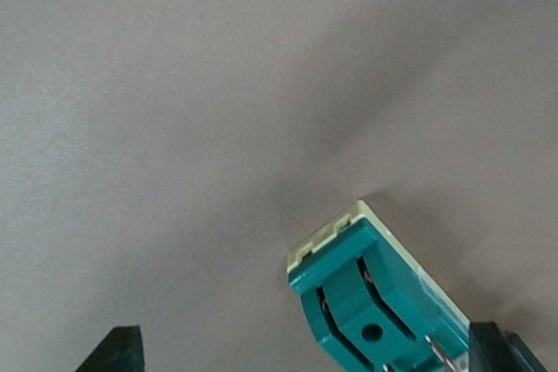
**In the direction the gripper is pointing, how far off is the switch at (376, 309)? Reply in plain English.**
Approx. 0.049 m.

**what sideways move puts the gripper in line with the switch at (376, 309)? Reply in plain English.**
It's 0.024 m to the right.

